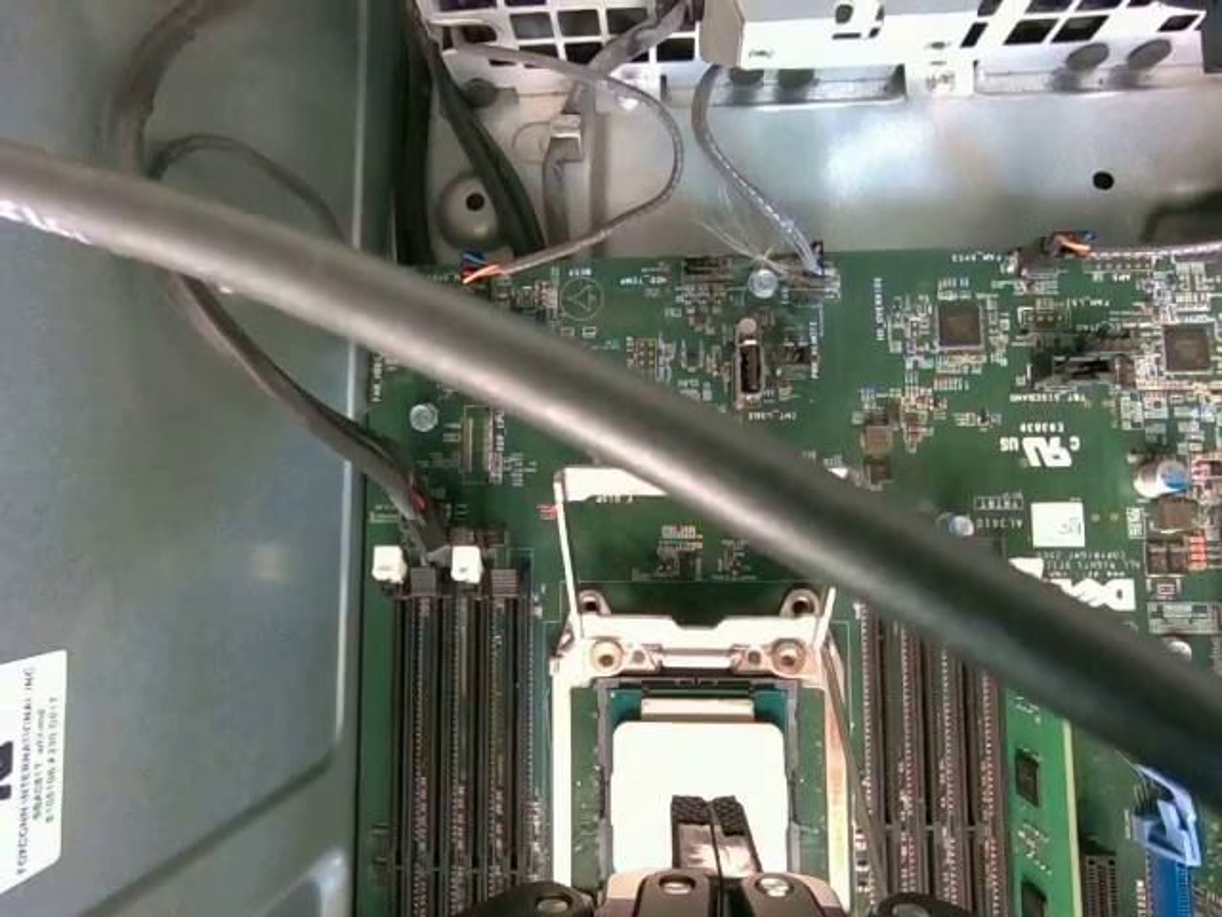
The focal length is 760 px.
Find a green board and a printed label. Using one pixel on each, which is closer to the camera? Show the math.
Green board: pixel (917, 402), depth ≈ 20.1 cm
Printed label: pixel (29, 767), depth ≈ 10.2 cm
Compare the depths: 10.2 < 20.1
Closer: printed label
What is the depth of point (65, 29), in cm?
11.0
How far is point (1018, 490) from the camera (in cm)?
19.7
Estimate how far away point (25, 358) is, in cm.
10.3
